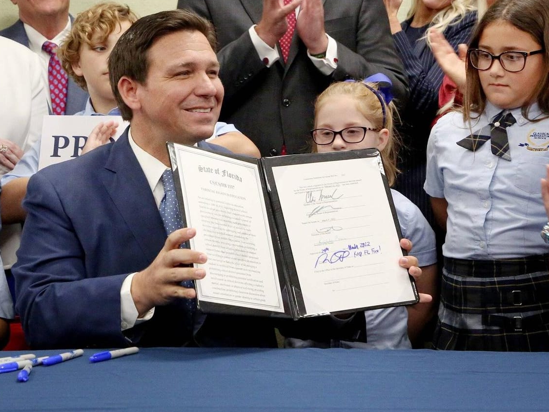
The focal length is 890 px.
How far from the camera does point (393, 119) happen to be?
3413 millimetres

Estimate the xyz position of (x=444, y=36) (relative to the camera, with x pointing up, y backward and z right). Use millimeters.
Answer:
(674, -3567, 674)

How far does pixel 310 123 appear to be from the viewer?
129 inches

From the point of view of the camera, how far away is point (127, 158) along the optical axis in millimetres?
2365

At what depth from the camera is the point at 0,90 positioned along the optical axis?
3665 mm

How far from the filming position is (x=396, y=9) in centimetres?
388

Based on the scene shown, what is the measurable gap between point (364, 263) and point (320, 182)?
224mm

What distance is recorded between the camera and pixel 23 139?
3684mm

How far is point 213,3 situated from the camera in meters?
3.42

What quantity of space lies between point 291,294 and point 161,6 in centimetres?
320

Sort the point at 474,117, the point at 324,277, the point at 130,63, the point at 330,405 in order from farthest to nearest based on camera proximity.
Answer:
the point at 474,117 → the point at 130,63 → the point at 324,277 → the point at 330,405

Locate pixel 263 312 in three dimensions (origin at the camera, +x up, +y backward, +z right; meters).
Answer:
(-0.24, -1.99, -0.02)

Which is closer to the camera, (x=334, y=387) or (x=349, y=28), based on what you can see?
(x=334, y=387)

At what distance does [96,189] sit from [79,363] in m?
0.60

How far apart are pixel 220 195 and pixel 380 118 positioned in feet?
3.62

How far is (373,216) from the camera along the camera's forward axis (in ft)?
7.22

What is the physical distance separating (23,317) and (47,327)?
12cm

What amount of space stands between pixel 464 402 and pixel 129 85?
1.35 metres

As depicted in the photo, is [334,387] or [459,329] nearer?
[334,387]

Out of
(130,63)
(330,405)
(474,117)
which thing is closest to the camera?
(330,405)

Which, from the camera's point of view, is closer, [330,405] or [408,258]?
[330,405]

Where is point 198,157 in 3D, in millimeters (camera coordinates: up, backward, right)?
(111, -2036, -173)

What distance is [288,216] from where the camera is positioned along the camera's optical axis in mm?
2145
